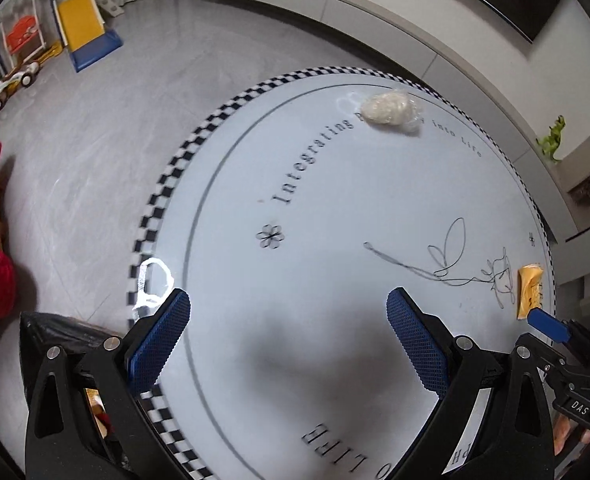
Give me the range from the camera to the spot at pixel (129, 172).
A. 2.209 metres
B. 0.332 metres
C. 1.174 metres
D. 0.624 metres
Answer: D
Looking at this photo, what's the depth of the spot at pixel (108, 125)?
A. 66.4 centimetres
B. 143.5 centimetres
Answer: A
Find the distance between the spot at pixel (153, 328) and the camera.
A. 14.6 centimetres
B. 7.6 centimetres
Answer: B
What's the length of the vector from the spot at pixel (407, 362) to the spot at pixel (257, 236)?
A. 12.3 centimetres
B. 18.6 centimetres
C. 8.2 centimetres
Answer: B
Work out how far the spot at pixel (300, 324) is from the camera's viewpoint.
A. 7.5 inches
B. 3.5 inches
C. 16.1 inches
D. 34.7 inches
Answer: A
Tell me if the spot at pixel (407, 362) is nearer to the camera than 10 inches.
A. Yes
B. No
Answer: A
